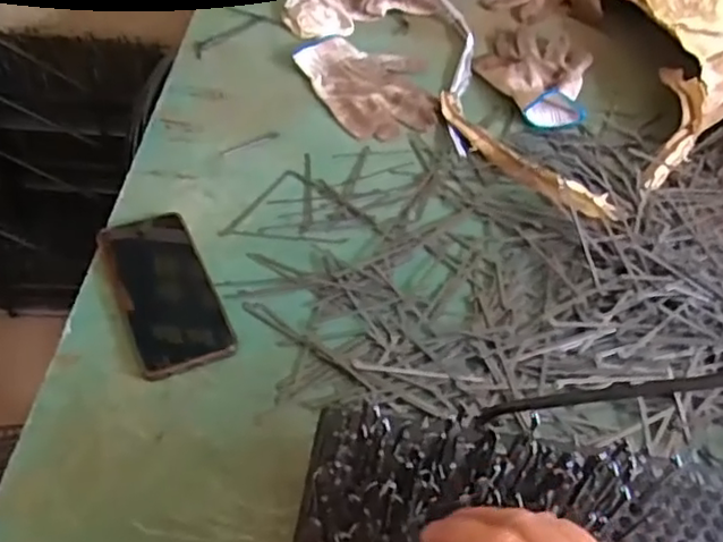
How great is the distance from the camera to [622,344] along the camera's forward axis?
23.05 inches

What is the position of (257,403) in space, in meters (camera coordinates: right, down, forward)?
(-0.078, 0.099, 0.534)

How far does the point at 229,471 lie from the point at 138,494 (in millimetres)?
62

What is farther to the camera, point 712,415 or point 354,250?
point 354,250

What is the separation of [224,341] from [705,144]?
0.565m

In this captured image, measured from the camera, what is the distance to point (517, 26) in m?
0.913

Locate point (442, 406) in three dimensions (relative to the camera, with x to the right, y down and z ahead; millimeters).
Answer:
(62, 103, 539)

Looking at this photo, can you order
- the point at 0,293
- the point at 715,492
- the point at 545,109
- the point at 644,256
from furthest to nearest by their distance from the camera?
the point at 0,293, the point at 545,109, the point at 644,256, the point at 715,492

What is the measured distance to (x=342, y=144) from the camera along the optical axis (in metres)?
0.749

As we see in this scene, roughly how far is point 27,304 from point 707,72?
3.641 ft

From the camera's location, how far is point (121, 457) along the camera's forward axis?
499 millimetres

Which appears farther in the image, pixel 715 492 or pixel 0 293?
pixel 0 293

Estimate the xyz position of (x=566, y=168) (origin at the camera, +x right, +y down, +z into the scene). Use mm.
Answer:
(216, -108, 750)

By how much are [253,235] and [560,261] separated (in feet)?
0.933

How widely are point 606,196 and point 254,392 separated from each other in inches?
15.24

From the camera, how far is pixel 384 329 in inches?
23.08

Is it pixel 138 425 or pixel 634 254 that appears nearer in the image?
pixel 138 425

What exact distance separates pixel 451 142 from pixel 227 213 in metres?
0.256

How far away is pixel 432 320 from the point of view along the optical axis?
59.9 cm

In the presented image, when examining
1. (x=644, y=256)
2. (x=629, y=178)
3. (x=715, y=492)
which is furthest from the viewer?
(x=629, y=178)

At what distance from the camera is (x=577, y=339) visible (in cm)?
59.3

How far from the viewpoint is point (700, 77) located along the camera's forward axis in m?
0.789

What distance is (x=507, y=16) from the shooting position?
93.0cm
